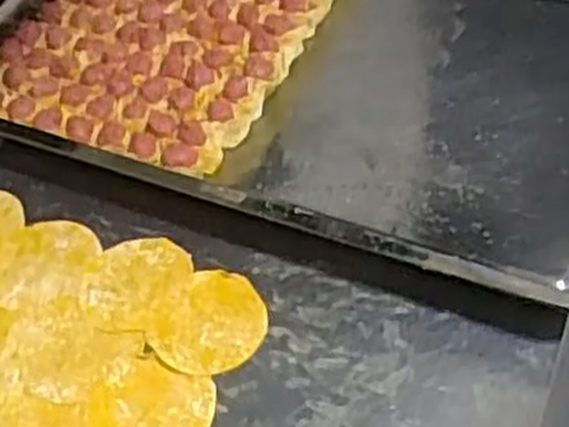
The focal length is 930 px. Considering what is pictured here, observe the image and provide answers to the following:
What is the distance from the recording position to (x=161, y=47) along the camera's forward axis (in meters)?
0.795

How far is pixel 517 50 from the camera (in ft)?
2.551

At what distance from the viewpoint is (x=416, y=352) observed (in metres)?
0.608

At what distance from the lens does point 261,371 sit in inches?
24.40

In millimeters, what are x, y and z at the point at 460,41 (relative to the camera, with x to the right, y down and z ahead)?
(152, -148, 794)

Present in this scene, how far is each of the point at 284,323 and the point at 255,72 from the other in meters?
0.232

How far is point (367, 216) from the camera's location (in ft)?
2.272

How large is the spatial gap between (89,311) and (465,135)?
0.312m

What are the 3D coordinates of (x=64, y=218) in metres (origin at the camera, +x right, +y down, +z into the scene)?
(-0.169, 0.004, 0.730)

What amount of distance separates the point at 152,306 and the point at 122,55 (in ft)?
0.810

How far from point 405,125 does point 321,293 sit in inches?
6.53

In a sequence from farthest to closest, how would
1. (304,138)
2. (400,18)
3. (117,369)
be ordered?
1. (400,18)
2. (304,138)
3. (117,369)

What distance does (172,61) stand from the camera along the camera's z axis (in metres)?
0.782

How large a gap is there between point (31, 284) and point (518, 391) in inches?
14.08

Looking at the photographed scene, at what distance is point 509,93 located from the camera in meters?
0.742

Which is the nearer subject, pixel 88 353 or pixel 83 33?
pixel 88 353

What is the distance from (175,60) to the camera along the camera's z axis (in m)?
0.782

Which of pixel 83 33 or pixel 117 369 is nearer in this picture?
pixel 117 369

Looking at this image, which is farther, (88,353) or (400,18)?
(400,18)

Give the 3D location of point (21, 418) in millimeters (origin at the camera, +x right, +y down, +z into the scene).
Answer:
(-172, 135, 620)

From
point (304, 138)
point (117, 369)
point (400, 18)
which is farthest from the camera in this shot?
point (400, 18)

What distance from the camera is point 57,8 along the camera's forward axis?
2.801ft

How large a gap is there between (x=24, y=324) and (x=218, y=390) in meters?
0.156
